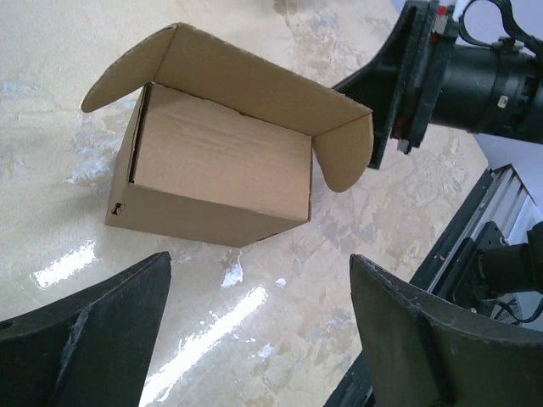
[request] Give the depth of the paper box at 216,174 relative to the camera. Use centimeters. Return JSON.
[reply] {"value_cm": 18.3}
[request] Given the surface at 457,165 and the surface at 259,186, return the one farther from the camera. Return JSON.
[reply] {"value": "surface at 457,165"}
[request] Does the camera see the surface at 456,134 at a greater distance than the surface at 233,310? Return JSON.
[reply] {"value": true}
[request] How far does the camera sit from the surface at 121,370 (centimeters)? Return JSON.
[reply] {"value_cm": 10.0}
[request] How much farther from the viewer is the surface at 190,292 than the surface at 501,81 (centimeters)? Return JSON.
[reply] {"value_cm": 4.6}
